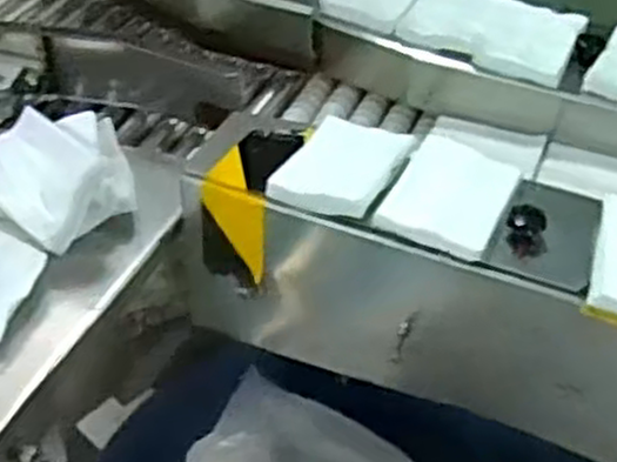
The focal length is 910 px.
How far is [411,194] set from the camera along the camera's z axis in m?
0.580

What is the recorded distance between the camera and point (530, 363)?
75.5cm

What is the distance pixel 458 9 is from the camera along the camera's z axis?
73.8cm

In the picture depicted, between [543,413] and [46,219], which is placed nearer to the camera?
[46,219]

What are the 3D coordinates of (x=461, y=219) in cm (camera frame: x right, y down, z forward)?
(9.4, -0.7, 56.2)

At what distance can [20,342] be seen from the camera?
56.5 centimetres

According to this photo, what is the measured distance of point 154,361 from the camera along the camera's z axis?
1.501 metres

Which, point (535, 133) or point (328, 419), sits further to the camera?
point (328, 419)

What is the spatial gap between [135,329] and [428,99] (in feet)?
2.838

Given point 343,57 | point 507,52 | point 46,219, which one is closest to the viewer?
point 46,219

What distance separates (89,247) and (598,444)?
1.401 ft

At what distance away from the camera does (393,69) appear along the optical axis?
763 millimetres

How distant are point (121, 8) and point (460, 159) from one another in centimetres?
41.5

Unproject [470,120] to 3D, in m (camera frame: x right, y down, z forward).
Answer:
(0.133, -0.090, 0.739)

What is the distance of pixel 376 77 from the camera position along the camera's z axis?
0.776m

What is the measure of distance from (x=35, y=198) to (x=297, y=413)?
331 mm

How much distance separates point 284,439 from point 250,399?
0.054 meters

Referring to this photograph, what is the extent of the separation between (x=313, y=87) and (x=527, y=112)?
183mm

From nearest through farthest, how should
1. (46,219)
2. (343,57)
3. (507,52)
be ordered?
1. (46,219)
2. (507,52)
3. (343,57)

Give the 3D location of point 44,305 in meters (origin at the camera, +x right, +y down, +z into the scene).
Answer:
(-0.170, 0.047, 0.589)

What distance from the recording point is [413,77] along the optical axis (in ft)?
2.494

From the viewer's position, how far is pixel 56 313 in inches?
23.04

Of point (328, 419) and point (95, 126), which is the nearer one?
point (95, 126)
